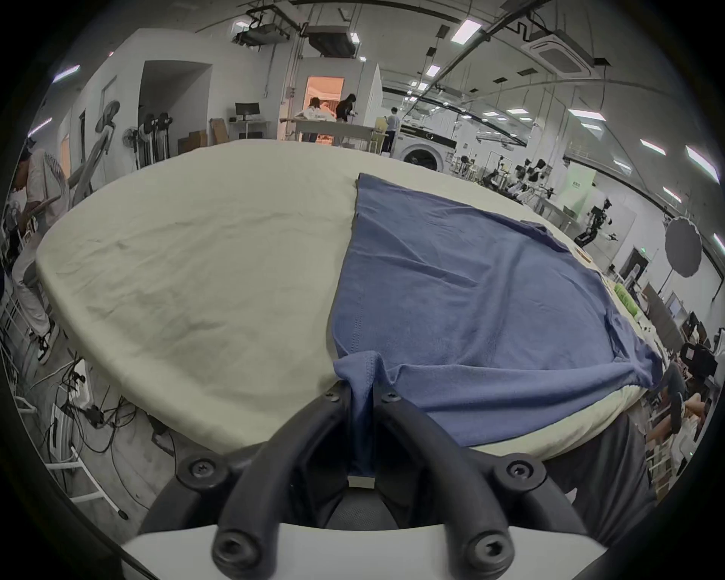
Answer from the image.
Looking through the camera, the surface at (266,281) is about 14.6 centimetres away.
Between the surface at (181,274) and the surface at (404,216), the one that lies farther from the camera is the surface at (404,216).
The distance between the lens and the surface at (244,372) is 9.8 centimetres.
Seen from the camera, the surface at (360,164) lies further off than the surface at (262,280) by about 42.0 centimetres.
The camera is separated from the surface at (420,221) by 29.1 centimetres.
